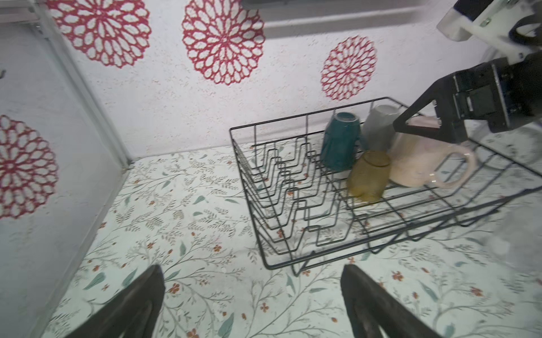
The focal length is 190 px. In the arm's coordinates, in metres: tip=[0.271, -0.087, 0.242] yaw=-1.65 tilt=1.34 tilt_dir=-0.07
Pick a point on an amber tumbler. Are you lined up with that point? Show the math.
Amber tumbler: at (369, 174)
Spot straight below the gripper: below the image
Error right in the image ≈ 0.205 m
Error up in the image ≈ 0.228 m
Image right, in the arm's axes = (cos(yaw), sin(yaw)) = (cos(-1.65), sin(-1.65)) = (-0.079, -0.997)
Image up, in the arm's axes = (-sin(yaw), cos(yaw)) = (0.997, -0.079)
Move = error right × image right + error up × image up = 0.205 × (-0.079, -0.997) + 0.228 × (0.997, -0.079) = (0.211, -0.222) m
Goal = tip + move = (0.271, -0.087) + (0.211, -0.222) = (0.482, -0.309) m
Length of the move = √(0.211² + (-0.222)²) = 0.306 m
Lined up (within 0.02 m)? 0.306 ≥ 0.02, so no
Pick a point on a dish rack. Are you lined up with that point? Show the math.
Dish rack: at (315, 227)
Spot straight below the gripper: below the image
Error right in the image ≈ 0.097 m
Error up in the image ≈ 0.172 m
Image right, in the arm's axes = (cos(yaw), sin(yaw)) = (cos(-1.65), sin(-1.65)) = (-0.079, -0.997)
Image up, in the arm's axes = (-sin(yaw), cos(yaw)) = (0.997, -0.079)
Move = error right × image right + error up × image up = 0.097 × (-0.079, -0.997) + 0.172 × (0.997, -0.079) = (0.164, -0.110) m
Goal = tip + move = (0.271, -0.087) + (0.164, -0.110) = (0.435, -0.197) m
Length of the move = √(0.164² + (-0.110)²) = 0.197 m
Lined up (within 0.02 m)? 0.197 ≥ 0.02, so no
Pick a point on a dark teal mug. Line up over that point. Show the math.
Dark teal mug: at (343, 129)
Spot straight below the gripper: below the image
Error right in the image ≈ 0.175 m
Error up in the image ≈ 0.315 m
Image right, in the arm's axes = (cos(yaw), sin(yaw)) = (cos(-1.65), sin(-1.65)) = (-0.079, -0.997)
Image up, in the arm's axes = (-sin(yaw), cos(yaw)) = (0.997, -0.079)
Move = error right × image right + error up × image up = 0.175 × (-0.079, -0.997) + 0.315 × (0.997, -0.079) = (0.300, -0.199) m
Goal = tip + move = (0.271, -0.087) + (0.300, -0.199) = (0.571, -0.286) m
Length of the move = √(0.300² + (-0.199)²) = 0.360 m
Lined up before the move (within 0.02 m)? 0.360 ≥ 0.02, so no
